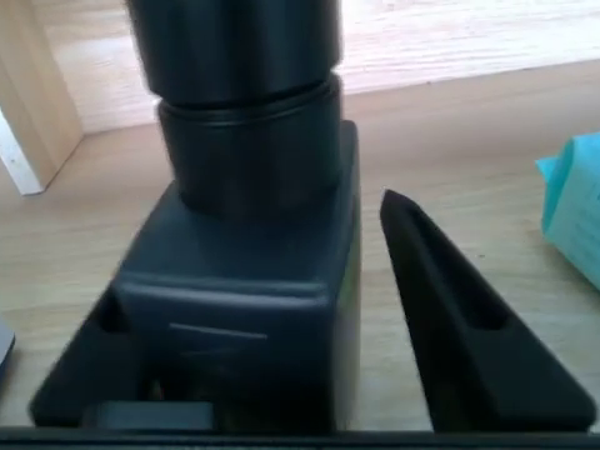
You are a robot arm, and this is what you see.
Prompt: What is the distance between the camera and the round cap @ <234, 75> (centimeters)? Digits only.
Response: 5.7

Prompt: the depth at the spot at <519, 405> (centimeters)? Digits only.
Response: 6.6

Prompt: Next, the distance between the round cap @ <234, 75> and the spot at <488, 208>. Give it in centimeters. Digits only.
Response: 20.5

Prompt: Which has the larger distance to the camera, the spot at <488, 208> or the spot at <120, 145>?
Response: spot at <120, 145>

Prompt: distance from camera to the spot at <195, 268> (centimeters)? Digits only.
Response: 6.2

Prompt: From where this photo was taken, how far away is the spot at <416, 265> (centimeters)? Digits only.
Response: 9.9

Prompt: Please tell me the depth of the spot at <141, 383> as seen from the camera. Give it in centimeters. Digits only.
Response: 6.7

